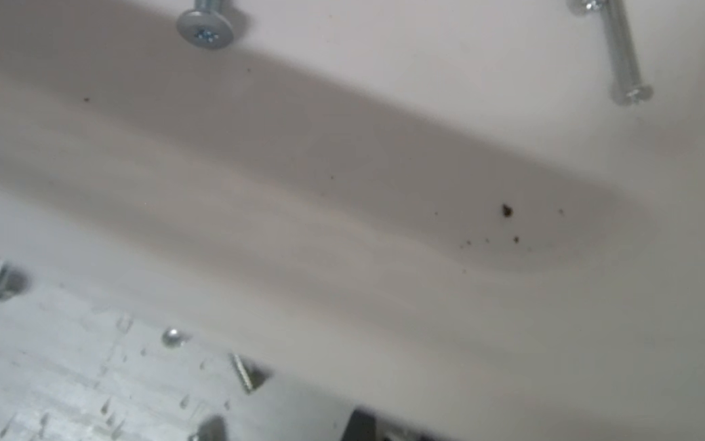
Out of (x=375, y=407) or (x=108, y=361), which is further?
(x=108, y=361)

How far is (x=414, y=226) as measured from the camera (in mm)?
106

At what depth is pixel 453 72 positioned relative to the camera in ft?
0.353

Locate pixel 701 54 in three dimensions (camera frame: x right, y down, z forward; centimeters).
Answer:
(8.9, -3.9, 10.4)

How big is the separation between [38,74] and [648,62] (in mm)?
148

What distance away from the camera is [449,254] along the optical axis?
0.343 feet

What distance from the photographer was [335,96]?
0.109m

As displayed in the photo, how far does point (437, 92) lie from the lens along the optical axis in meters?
0.108

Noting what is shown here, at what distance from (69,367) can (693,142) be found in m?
0.152

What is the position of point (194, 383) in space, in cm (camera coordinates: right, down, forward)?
(-3.3, 3.2, 10.7)

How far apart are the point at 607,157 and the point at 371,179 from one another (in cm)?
5.8

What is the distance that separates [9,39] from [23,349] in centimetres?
6.7

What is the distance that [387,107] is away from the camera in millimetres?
108

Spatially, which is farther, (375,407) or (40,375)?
(40,375)

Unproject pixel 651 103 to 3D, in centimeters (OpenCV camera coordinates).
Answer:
(7.4, -2.7, 10.4)

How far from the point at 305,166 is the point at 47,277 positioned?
6.1 centimetres

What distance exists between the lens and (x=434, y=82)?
10.8 cm

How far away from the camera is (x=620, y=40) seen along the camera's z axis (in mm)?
105

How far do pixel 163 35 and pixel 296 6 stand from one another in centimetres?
3.3

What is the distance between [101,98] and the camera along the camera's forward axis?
4.39 inches
